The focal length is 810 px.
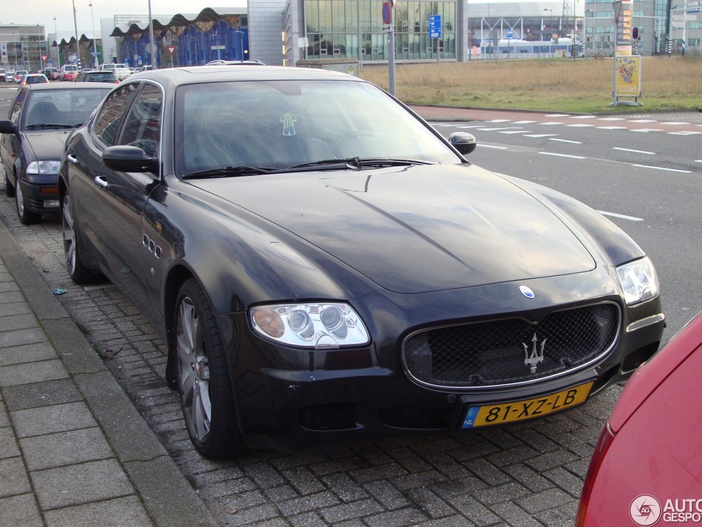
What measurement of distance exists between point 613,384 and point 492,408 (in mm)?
654

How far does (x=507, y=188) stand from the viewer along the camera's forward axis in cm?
409

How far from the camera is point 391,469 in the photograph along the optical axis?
3260 mm

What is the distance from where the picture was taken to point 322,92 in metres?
4.74

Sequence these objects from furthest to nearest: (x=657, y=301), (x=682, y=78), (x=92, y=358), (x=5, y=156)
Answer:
(x=682, y=78) → (x=5, y=156) → (x=92, y=358) → (x=657, y=301)

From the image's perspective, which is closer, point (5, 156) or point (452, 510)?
point (452, 510)

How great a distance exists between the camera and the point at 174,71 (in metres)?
4.98

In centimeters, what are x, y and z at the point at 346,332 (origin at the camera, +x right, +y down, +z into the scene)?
(-1, 24, 285)

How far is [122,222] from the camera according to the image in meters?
4.57

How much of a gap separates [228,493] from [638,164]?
1132 cm

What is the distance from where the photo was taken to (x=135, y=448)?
3.41 meters

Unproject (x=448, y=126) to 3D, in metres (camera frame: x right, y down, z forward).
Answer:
(2.74, -3.82, 22.66)

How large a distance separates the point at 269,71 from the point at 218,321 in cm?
233

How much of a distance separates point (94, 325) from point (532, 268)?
10.8ft

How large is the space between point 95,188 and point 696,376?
14.7 ft

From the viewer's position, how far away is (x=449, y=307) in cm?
287

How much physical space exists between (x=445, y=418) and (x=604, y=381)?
707 millimetres

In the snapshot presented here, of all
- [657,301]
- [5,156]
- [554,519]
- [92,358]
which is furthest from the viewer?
[5,156]

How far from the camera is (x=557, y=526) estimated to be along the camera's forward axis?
2808 millimetres

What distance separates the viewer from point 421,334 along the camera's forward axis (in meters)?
2.87

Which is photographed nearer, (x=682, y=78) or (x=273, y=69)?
(x=273, y=69)

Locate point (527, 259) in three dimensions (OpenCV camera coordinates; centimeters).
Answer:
(69, -1, 319)

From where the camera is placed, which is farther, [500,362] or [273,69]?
[273,69]
